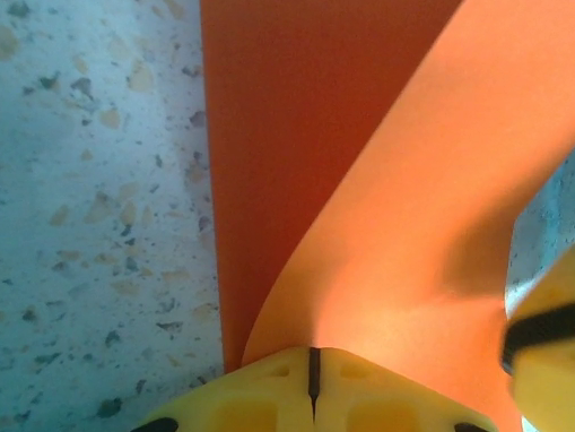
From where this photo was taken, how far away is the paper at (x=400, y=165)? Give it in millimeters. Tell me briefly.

The camera is separated from the paper at (x=400, y=165) by 97mm.

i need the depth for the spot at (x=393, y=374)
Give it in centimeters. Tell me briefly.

The depth of the spot at (x=393, y=374) is 7.6cm.

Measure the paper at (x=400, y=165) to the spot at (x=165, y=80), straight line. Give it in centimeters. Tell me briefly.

The paper at (x=400, y=165) and the spot at (x=165, y=80) are 5.5cm apart.

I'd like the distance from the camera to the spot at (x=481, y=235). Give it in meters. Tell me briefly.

From where the picture was taken, the spot at (x=481, y=235) is about 0.124m away.

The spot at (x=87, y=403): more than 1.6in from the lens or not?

yes

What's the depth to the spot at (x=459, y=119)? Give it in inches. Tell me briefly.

In this image, the depth of the spot at (x=459, y=119) is roughly 4.1in.

